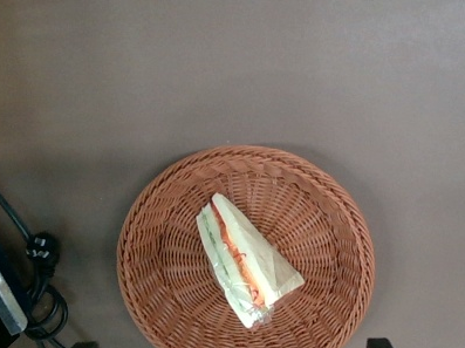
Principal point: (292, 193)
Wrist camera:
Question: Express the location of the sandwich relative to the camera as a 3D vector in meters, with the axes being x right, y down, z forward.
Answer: (-0.036, 0.083, 0.458)

